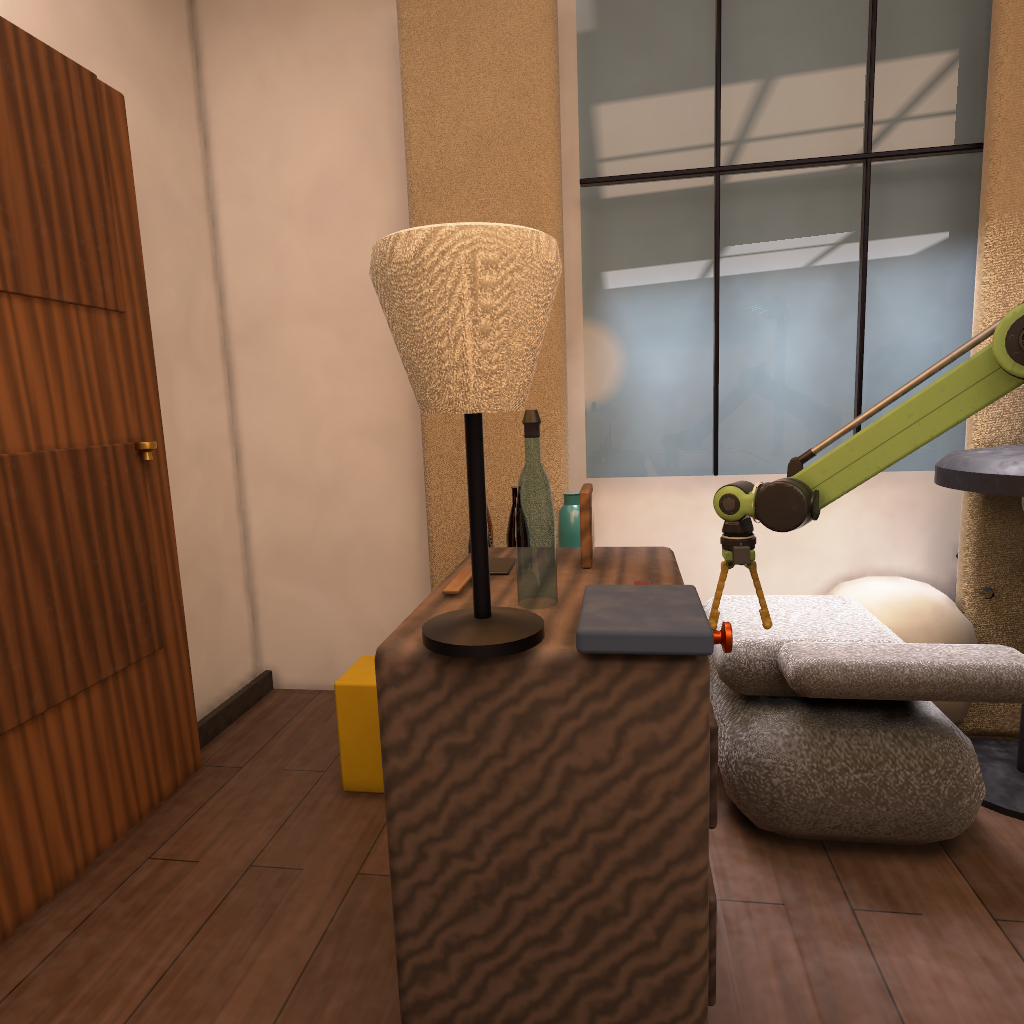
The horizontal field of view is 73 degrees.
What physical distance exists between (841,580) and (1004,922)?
45.09 inches

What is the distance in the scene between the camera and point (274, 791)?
2052mm

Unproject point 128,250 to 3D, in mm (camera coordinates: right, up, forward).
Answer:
(-1060, 722, 1917)

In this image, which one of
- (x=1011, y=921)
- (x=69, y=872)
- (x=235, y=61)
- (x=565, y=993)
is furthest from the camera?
(x=235, y=61)

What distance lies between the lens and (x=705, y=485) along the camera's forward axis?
2422mm

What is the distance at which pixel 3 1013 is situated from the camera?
131.8 cm

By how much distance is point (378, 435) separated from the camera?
101.44 inches

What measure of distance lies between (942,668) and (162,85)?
2828 mm

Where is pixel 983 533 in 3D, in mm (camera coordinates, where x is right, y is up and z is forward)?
(1428, -65, 2102)

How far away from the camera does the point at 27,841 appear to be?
1.57 m

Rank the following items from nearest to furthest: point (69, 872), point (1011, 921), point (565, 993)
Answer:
point (565, 993), point (1011, 921), point (69, 872)

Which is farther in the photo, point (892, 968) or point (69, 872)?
point (69, 872)

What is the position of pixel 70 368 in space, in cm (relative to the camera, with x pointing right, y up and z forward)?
(-108.8, 35.4, 171.0)

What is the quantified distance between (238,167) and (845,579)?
2598 mm

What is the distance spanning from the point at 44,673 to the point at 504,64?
208.7 centimetres

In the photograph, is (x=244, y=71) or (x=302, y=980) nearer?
(x=302, y=980)

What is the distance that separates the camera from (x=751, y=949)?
1400 millimetres

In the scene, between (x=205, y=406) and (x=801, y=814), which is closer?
(x=801, y=814)

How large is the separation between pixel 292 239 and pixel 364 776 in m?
1.86

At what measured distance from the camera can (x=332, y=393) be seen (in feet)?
8.46

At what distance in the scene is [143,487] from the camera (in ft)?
6.40

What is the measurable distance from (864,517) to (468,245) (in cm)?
201.2

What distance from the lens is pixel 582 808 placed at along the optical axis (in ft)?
3.24
